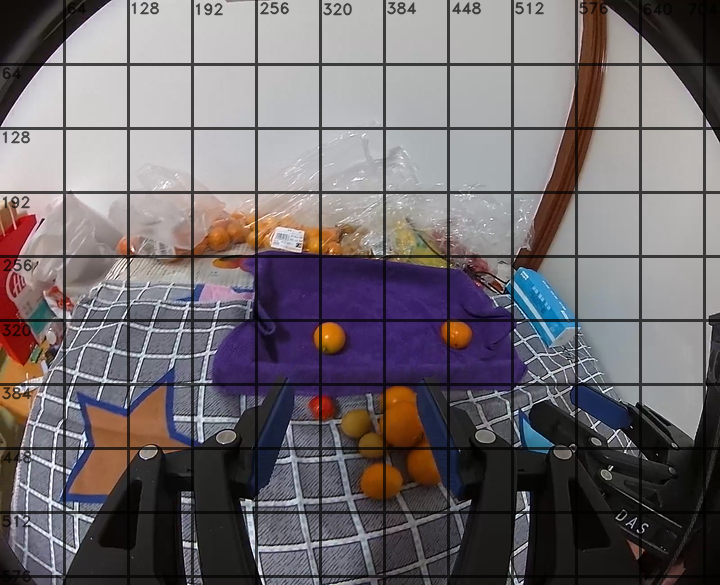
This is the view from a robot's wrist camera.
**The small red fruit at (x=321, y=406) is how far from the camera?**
23.8 cm

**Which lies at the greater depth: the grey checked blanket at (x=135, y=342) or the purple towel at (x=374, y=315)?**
the purple towel

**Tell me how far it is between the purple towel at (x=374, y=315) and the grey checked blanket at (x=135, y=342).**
31.0 cm

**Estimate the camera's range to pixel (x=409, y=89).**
38.1 cm

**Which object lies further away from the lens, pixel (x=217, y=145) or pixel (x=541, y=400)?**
pixel (x=217, y=145)

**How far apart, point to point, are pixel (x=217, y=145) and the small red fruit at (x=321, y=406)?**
46.3 cm

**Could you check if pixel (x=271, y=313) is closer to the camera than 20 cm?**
no

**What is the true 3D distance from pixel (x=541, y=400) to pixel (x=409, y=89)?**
56.0 cm

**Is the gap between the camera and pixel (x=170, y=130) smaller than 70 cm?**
yes

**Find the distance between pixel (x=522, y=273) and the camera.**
45.4 cm

